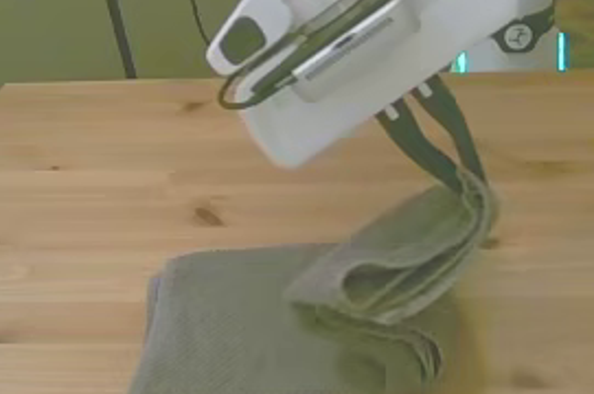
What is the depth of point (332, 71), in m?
0.574
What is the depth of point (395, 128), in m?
0.596
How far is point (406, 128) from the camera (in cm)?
59.6
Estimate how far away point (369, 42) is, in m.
0.569
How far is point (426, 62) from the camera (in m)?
0.572
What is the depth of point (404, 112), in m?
0.592
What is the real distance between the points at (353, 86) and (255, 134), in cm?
7.5
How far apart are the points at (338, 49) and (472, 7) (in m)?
0.091
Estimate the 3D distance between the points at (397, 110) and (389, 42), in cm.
5.0
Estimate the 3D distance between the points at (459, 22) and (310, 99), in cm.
11.1
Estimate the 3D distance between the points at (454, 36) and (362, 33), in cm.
6.0
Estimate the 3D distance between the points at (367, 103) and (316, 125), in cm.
3.8
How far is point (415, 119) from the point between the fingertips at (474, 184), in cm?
7.0
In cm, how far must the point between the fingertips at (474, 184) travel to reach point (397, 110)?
8.4
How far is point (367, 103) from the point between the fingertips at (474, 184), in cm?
10.5
